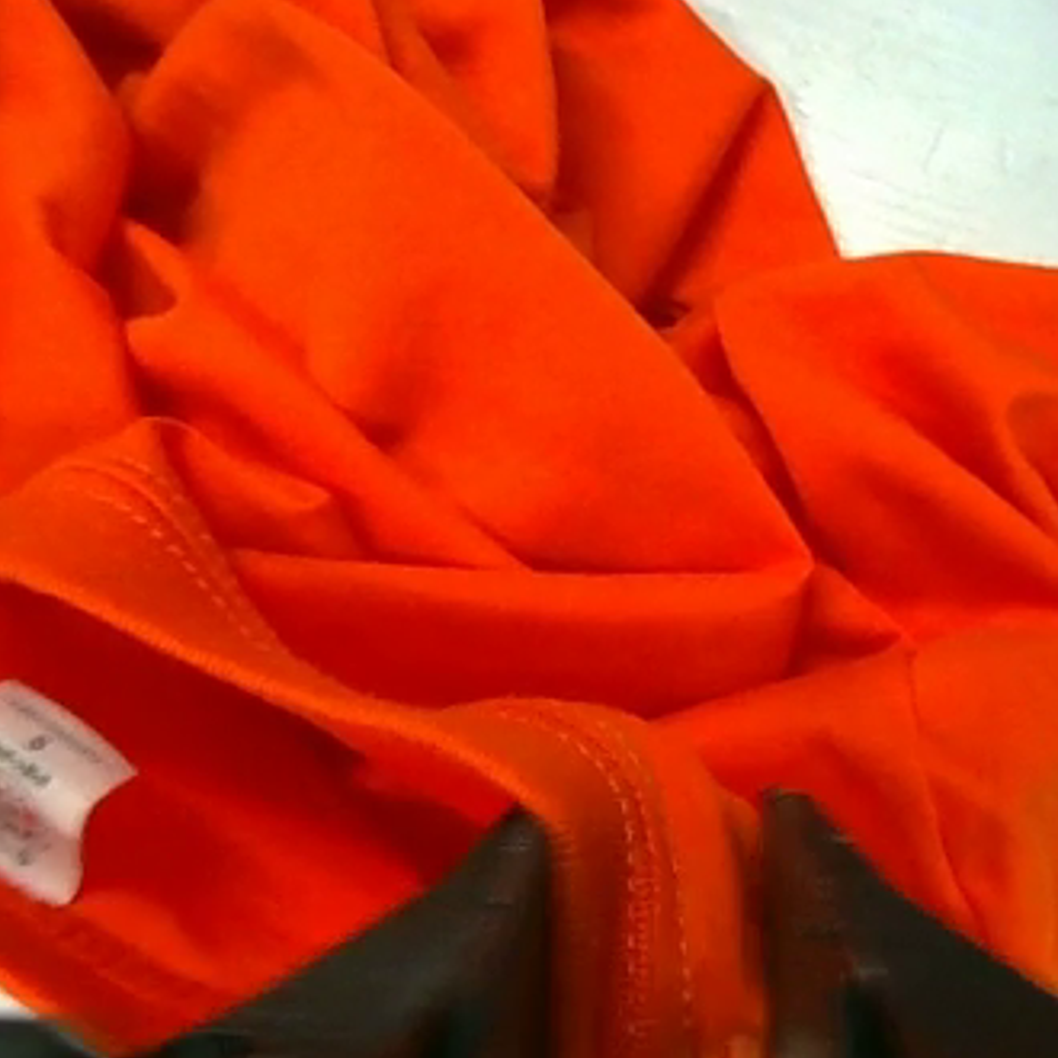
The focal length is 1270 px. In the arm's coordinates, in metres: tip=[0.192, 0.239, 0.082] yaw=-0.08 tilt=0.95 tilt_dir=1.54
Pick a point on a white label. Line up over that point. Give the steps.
White label: pixel (27, 767)
Going straight down, the gripper lands at: (662, 819)
Gap right in the picture ≈ -0.085 m
Gap up in the picture ≈ 0.006 m
Picture right, in the arm's axes = (cos(yaw), sin(yaw)) = (cos(-0.08), sin(-0.08)) = (0.997, -0.080)
Picture up, in the arm's axes = (-sin(yaw), cos(yaw)) = (0.080, 0.997)
Move = gap right × picture right + gap up × picture up = -0.085 × (0.997, -0.080) + 0.006 × (0.080, 0.997) = (-0.084, 0.013) m
Goal = tip + move = (0.192, 0.239) + (-0.084, 0.013) = (0.108, 0.252) m
Length of the move = √((-0.084)² + 0.013²) = 0.085 m
Already lined up (within 0.02 m)? 0.085 ≥ 0.02, so no
